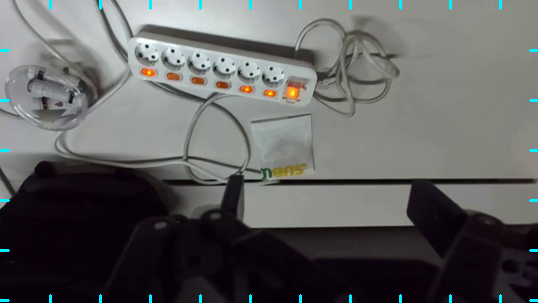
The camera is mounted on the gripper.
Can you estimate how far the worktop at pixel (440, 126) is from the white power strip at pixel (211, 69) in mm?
499 mm

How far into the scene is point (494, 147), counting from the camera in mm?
712 mm

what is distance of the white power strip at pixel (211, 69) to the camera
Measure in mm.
518 mm

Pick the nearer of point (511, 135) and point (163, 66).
Point (163, 66)

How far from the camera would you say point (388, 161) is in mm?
716 mm

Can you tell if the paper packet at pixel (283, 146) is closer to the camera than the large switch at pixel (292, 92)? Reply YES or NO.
NO

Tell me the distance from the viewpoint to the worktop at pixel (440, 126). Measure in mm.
668 mm

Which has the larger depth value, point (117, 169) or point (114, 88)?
Point (117, 169)

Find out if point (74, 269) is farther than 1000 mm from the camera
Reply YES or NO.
NO

